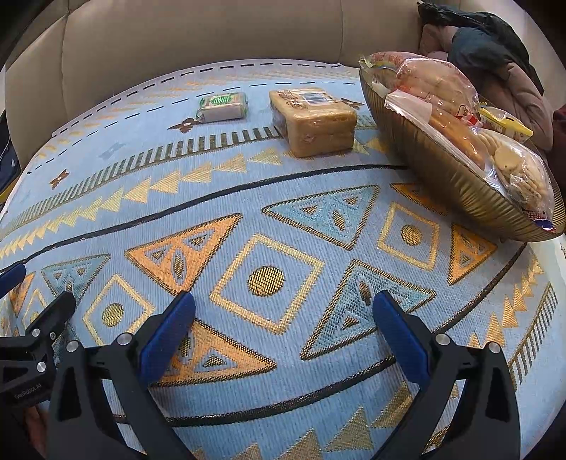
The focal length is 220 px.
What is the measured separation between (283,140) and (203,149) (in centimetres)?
7.4

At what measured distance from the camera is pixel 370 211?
0.143 m

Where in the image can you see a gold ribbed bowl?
(442, 173)

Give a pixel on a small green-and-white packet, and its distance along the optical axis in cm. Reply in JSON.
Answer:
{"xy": [223, 106], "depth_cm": 19.8}

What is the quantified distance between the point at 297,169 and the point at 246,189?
0.144ft

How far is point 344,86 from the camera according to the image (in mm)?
270

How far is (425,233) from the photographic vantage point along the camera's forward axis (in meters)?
0.133

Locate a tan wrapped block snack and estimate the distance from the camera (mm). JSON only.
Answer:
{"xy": [313, 120], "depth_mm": 156}

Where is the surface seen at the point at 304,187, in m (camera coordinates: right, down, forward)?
(0.015, -0.033, 0.154)

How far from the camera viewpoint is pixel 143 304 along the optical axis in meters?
0.104

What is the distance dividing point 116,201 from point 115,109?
253 millimetres

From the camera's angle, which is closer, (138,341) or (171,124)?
(138,341)

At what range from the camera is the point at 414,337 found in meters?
0.067

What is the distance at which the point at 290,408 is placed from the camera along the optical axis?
7.7 centimetres

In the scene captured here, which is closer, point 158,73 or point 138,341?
point 138,341

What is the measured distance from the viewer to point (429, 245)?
12.8 cm

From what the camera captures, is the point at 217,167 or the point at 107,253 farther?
the point at 217,167

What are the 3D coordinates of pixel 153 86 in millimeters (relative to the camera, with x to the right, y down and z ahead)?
(-236, -269, 277)

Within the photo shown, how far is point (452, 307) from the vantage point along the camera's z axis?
0.101m

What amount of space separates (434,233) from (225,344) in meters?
0.156
